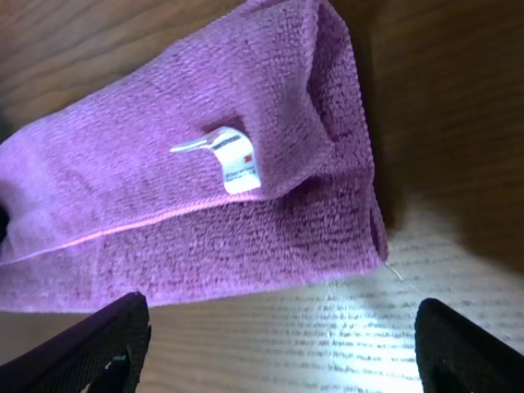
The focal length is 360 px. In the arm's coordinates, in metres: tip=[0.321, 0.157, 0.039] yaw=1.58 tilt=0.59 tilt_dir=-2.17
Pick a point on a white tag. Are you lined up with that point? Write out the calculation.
White tag: pixel (224, 141)
Where the gripper would land: (342, 273)
Gap right in the image ≈ -0.035 m
Gap up in the image ≈ 0.050 m
Image right, in the arm's axes = (cos(yaw), sin(yaw)) = (cos(1.58), sin(1.58)) = (-0.009, 1.000)
Image up, in the arm's axes = (-sin(yaw), cos(yaw)) = (-1.000, -0.009)
Move = gap right · image right + gap up · image up = -0.035 · (-0.009, 1.000) + 0.050 · (-1.000, -0.009) = (-0.050, -0.035) m
New position = tip + move = (0.321, 0.157) + (-0.050, -0.035) = (0.271, 0.122) m
Distance to move = √((-0.050)² + (-0.035)²) = 0.061 m
Lined up (within 0.02 m)? 0.061 ≥ 0.02, so no
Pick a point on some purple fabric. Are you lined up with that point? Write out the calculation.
Purple fabric: pixel (129, 223)
Where the gripper would land: (342, 273)
Gap right in the image ≈ -0.099 m
Gap up in the image ≈ 0.014 m
Image right, in the arm's axes = (cos(yaw), sin(yaw)) = (cos(1.58), sin(1.58)) = (-0.009, 1.000)
Image up, in the arm's axes = (-sin(yaw), cos(yaw)) = (-1.000, -0.009)
Move = gap right · image right + gap up · image up = -0.099 · (-0.009, 1.000) + 0.014 · (-1.000, -0.009) = (-0.013, -0.099) m
New position = tip + move = (0.321, 0.157) + (-0.013, -0.099) = (0.308, 0.058) m
Distance to move = √((-0.013)² + (-0.099)²) = 0.100 m
Lined up (within 0.02 m)? 0.100 ≥ 0.02, so no
